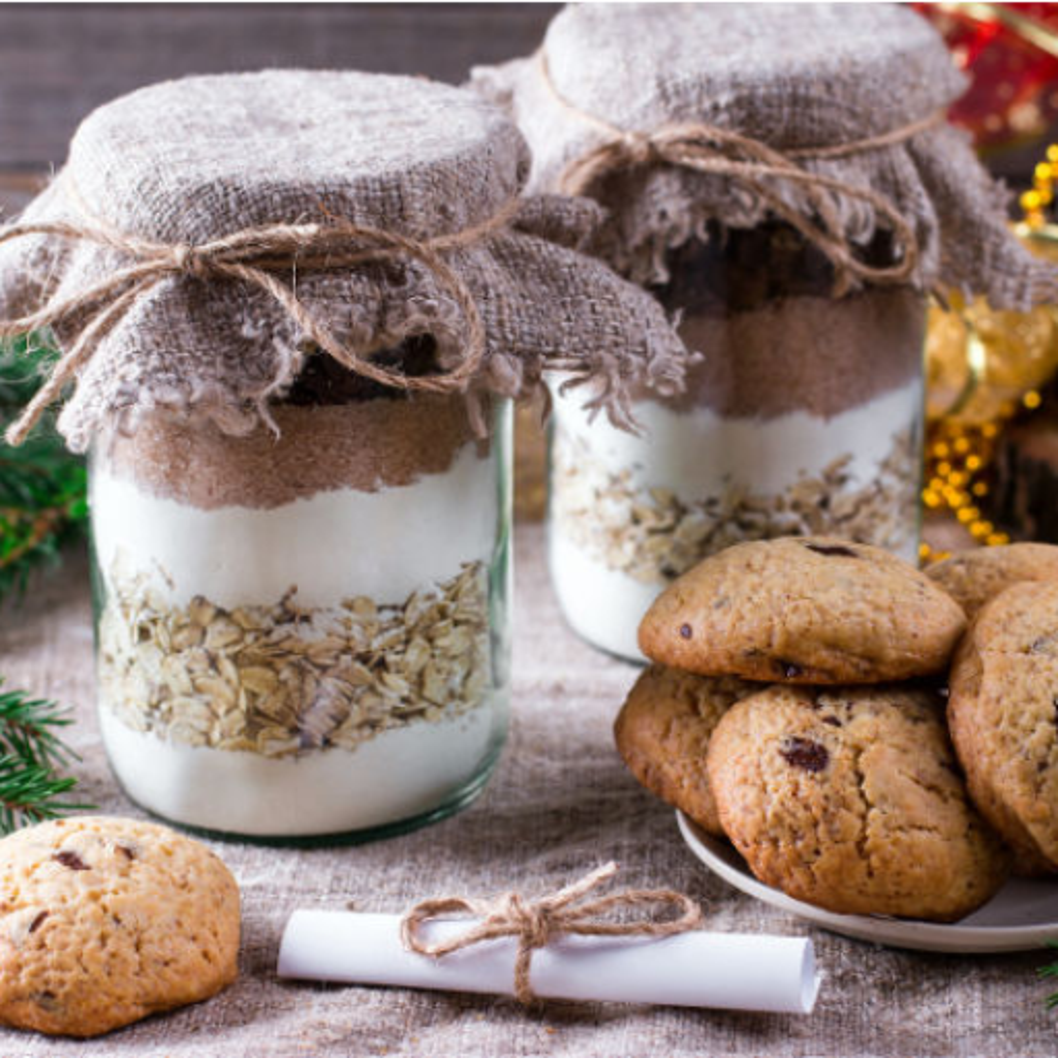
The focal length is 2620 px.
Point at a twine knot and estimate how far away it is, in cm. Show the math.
Pixel: (546, 920)
Edge pixels: (401, 935), (697, 906)
Size in pixels = sqrt((697 - 401)^2 + (935 - 906)^2) = 297 px
Physical size: about 5.5 cm
Depth = focal length * physical size / size in pixels = 2620 * 5.5 / 297 = 48.5 cm
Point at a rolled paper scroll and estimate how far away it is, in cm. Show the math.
Pixel: (561, 961)
Edge pixels: (279, 949), (817, 978)
Size in pixels = sqrt((817 - 279)^2 + (978 - 949)^2) = 539 px
Physical size: about 9.9 cm
Depth = focal length * physical size / size in pixels = 2620 * 9.9 / 539 = 48.1 cm
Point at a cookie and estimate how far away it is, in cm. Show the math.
Pixel: (804, 616)
Edge pixels: (647, 612), (961, 616)
Size in pixels = sqrt((961 - 647)^2 + (616 - 612)^2) = 314 px
Physical size: about 6.0 cm
Depth = focal length * physical size / size in pixels = 2620 * 6.0 / 314 = 50.1 cm
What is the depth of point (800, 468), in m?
0.59
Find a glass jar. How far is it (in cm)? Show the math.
Pixel: (306, 610)
Edge pixels: (228, 833), (381, 391)
Size in pixels = sqrt((381 - 228)^2 + (833 - 391)^2) = 468 px
Physical size: about 9.3 cm
Depth = focal length * physical size / size in pixels = 2620 * 9.3 / 468 = 52.1 cm
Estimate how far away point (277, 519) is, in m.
0.51
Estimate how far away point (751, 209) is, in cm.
55.6
